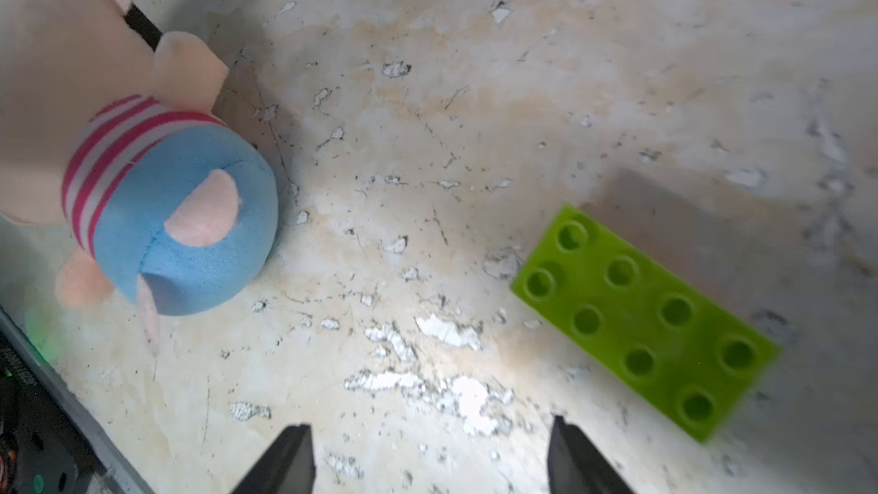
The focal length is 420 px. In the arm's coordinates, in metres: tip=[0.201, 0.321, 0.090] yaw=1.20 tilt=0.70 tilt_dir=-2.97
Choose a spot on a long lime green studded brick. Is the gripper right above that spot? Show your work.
Long lime green studded brick: at (685, 353)
Spot straight below the gripper: (496, 372)
Offset right in the image ≈ 0.059 m
Offset up in the image ≈ 0.017 m
Image right, in the arm's axes = (cos(yaw), sin(yaw)) = (cos(1.20), sin(1.20)) = (0.362, 0.932)
Image up, in the arm's axes = (-sin(yaw), cos(yaw)) = (-0.932, 0.362)
Move = offset right * image right + offset up * image up = 0.059 * (0.362, 0.932) + 0.017 * (-0.932, 0.362) = (0.006, 0.061) m
New position = tip + move = (0.201, 0.321) + (0.006, 0.061) = (0.207, 0.382) m
Distance to move = sqrt(0.006^2 + 0.061^2) = 0.061 m
Lined up (within 0.02 m)? 0.061 >= 0.02, so no
